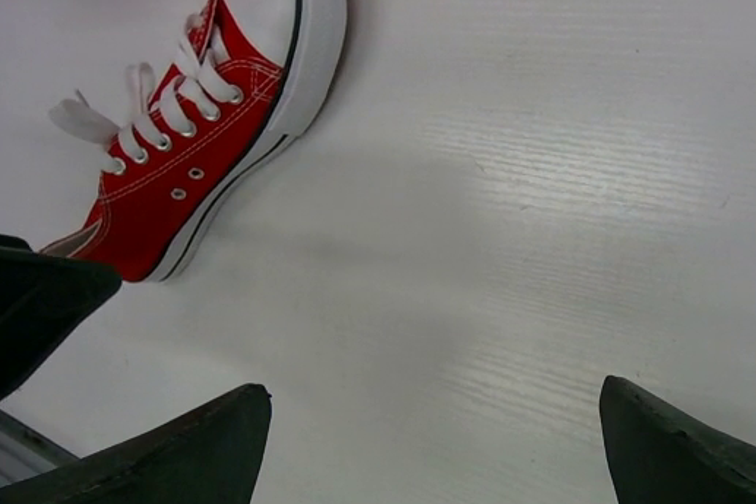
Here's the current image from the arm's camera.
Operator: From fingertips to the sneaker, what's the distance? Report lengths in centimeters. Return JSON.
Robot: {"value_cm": 22}
